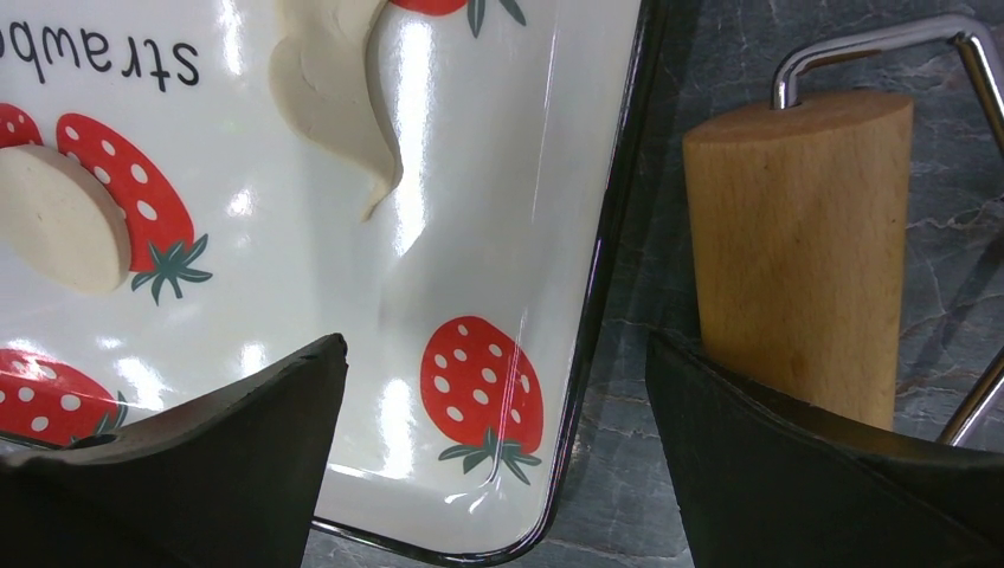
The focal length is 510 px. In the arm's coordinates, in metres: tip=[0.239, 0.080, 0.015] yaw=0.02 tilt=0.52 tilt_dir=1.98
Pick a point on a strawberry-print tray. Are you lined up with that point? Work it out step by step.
Strawberry-print tray: at (458, 283)
Where the gripper would land: (501, 330)
Gap right in the image ≈ -0.013 m
Gap up in the image ≈ 0.015 m
Image right, in the arm's axes = (cos(yaw), sin(yaw)) = (cos(0.02), sin(0.02)) = (1.000, 0.020)
Image up, in the arm's axes = (-sin(yaw), cos(yaw)) = (-0.020, 1.000)
Move = gap right × image right + gap up × image up = -0.013 × (1.000, 0.020) + 0.015 × (-0.020, 1.000) = (-0.013, 0.015) m
New position = tip + move = (0.239, 0.080) + (-0.013, 0.015) = (0.226, 0.095) m
Distance to move = √((-0.013)² + 0.015²) = 0.01985 m
Lined up (within 0.02 m)? 0.01985 < 0.02, so yes
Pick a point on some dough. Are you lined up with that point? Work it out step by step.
Dough: at (64, 231)
Where the gripper would land: (501, 330)
Gap right in the image ≈ -0.154 m
Gap up in the image ≈ 0.024 m
Image right, in the arm's axes = (cos(yaw), sin(yaw)) = (cos(0.02), sin(0.02)) = (1.000, 0.020)
Image up, in the arm's axes = (-sin(yaw), cos(yaw)) = (-0.020, 1.000)
Move = gap right × image right + gap up × image up = -0.154 × (1.000, 0.020) + 0.024 × (-0.020, 1.000) = (-0.154, 0.021) m
New position = tip + move = (0.239, 0.080) + (-0.154, 0.021) = (0.085, 0.101) m
Distance to move = √((-0.154)² + 0.021²) = 0.155 m
Lined up (within 0.02 m)? 0.155 ≥ 0.02, so no
